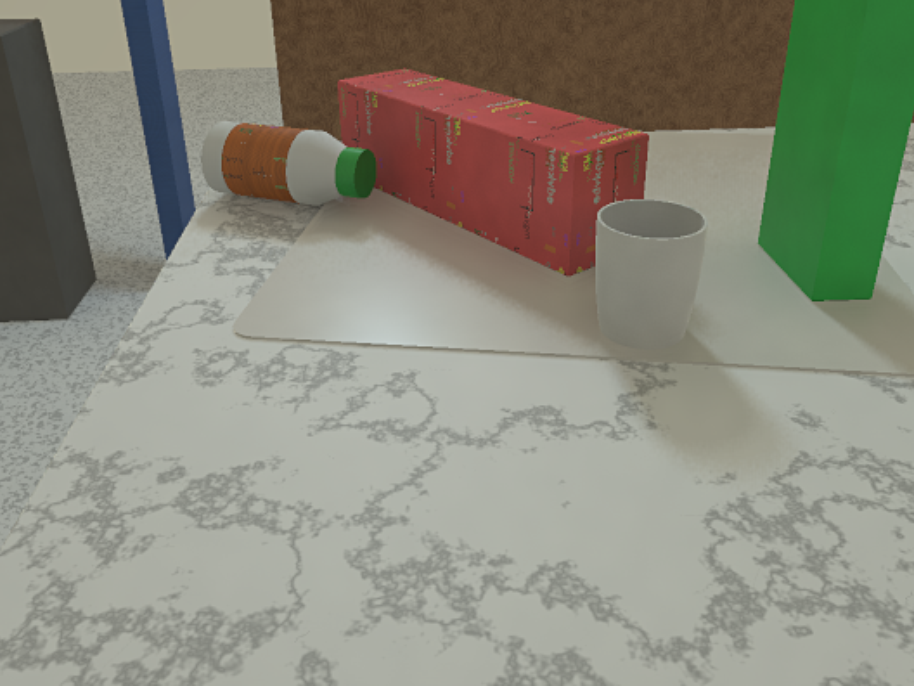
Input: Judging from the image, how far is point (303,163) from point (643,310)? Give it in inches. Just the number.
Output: 9
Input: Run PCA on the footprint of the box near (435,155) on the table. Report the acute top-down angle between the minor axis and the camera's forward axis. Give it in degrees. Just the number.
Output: 51
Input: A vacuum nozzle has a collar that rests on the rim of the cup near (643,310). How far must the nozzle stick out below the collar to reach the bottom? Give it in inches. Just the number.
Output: 2
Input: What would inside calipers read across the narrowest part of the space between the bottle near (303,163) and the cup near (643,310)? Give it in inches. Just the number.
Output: 7
